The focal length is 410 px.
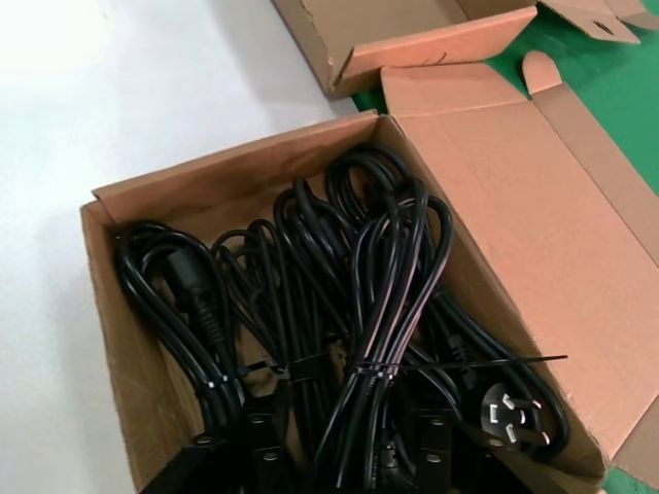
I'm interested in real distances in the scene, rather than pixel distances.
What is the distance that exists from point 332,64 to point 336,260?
14.7 cm

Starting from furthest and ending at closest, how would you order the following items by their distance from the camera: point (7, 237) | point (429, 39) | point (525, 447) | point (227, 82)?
point (227, 82)
point (429, 39)
point (7, 237)
point (525, 447)

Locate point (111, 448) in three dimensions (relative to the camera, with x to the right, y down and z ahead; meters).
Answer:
(-0.119, 0.108, 0.216)

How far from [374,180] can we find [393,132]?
3.6cm

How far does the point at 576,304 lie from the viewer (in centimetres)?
25.4

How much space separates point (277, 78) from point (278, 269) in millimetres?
173

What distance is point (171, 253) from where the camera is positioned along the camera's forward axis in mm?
233

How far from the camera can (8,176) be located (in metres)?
0.26

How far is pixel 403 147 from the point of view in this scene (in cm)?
25.9

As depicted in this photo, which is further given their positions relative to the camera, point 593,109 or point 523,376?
point 593,109

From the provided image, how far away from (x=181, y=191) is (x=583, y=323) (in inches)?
10.06

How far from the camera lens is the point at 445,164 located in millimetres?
267

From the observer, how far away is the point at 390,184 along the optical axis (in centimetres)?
24.2

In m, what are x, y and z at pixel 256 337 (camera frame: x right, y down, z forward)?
(-0.043, 0.051, 0.233)

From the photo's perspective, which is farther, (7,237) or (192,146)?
(192,146)

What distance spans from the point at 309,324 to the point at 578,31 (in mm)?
406

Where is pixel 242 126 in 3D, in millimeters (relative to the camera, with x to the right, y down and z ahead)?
(-67, -93, 304)

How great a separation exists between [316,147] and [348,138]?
23 mm

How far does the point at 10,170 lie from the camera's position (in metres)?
0.26

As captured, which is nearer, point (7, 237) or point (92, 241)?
point (92, 241)

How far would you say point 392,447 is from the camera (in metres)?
0.18

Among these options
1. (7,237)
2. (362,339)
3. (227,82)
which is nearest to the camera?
(362,339)

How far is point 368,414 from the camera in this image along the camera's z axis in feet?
0.60
